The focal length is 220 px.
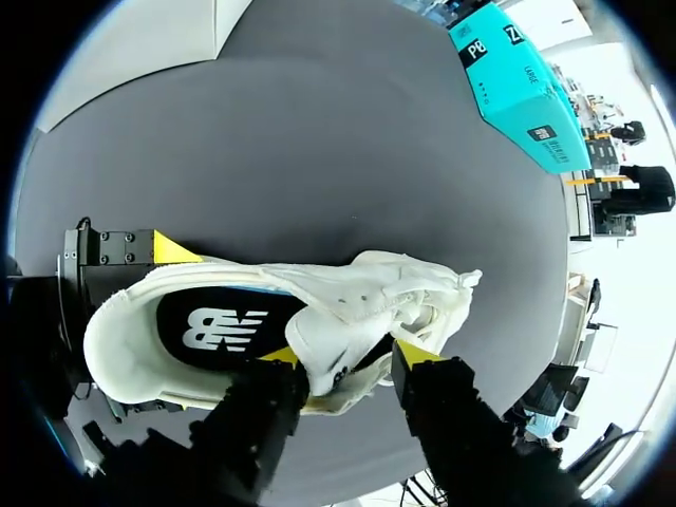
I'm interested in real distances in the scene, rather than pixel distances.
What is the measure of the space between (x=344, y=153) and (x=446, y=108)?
19.2cm

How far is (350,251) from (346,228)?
0.069 feet

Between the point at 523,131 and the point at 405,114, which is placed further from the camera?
the point at 523,131

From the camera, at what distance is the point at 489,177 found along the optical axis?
283mm

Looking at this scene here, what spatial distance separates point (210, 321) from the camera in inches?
4.52

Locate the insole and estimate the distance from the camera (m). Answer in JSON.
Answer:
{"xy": [227, 326], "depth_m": 0.120}

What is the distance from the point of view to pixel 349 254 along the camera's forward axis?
0.200 m

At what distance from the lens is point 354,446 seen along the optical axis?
0.216 meters

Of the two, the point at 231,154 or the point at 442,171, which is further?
the point at 442,171

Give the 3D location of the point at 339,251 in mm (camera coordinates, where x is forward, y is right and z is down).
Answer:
(196, -13, -7)

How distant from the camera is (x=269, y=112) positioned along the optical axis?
0.161 metres

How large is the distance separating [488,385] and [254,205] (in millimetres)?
480

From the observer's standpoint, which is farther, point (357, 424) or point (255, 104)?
point (357, 424)

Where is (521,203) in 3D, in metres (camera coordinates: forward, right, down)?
(0.331, 0.325, -0.110)

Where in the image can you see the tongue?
(326, 338)

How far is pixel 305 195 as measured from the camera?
18.2 centimetres

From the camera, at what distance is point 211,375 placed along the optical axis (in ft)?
0.371

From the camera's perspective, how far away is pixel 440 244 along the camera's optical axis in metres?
0.243
